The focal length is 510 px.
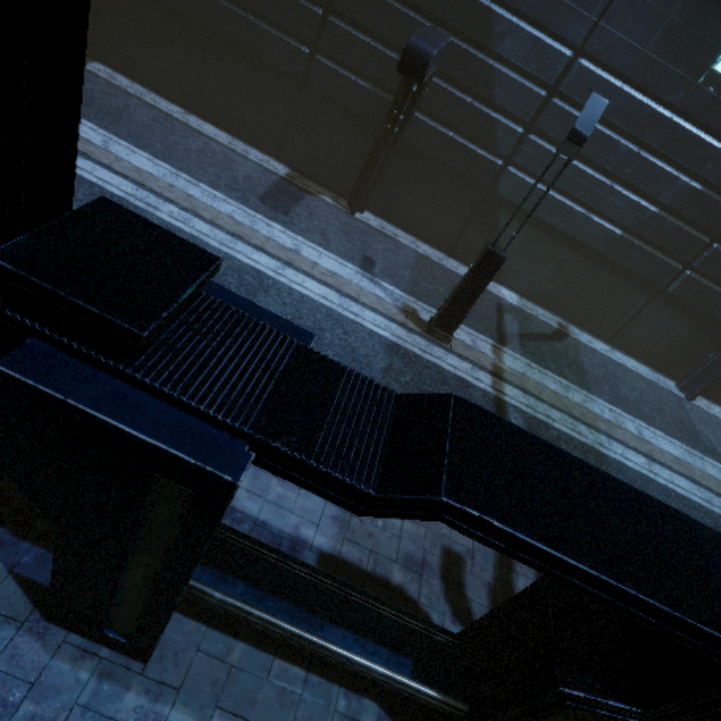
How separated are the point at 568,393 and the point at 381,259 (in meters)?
6.04

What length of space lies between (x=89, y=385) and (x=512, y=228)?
14.3 m

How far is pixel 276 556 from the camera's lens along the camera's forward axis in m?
5.61

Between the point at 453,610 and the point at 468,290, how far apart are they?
665 cm

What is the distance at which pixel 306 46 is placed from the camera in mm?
13627

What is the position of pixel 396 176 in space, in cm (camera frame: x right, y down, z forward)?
(107, -538, 1512)

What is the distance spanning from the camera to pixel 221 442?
3202 mm

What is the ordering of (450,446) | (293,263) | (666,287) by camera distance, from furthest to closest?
(666,287)
(293,263)
(450,446)

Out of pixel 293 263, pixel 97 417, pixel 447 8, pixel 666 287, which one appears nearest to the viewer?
pixel 97 417

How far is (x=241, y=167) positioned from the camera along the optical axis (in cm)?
1415

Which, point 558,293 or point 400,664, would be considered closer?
point 400,664

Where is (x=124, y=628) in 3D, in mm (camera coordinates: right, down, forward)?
(-2272, 2584, 4761)

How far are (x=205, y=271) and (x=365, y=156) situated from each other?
41.3 feet

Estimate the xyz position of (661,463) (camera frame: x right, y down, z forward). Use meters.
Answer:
(7.49, 2.59, 12.68)

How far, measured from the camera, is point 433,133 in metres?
14.1

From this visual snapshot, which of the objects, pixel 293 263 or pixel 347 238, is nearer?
pixel 293 263

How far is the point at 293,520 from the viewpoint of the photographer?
22.9 ft

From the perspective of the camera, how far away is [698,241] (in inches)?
561

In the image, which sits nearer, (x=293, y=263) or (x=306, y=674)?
(x=306, y=674)

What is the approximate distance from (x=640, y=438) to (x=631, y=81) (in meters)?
8.91

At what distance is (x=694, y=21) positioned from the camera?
39.0 ft

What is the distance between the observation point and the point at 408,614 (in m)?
5.82

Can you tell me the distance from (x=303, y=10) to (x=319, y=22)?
47cm
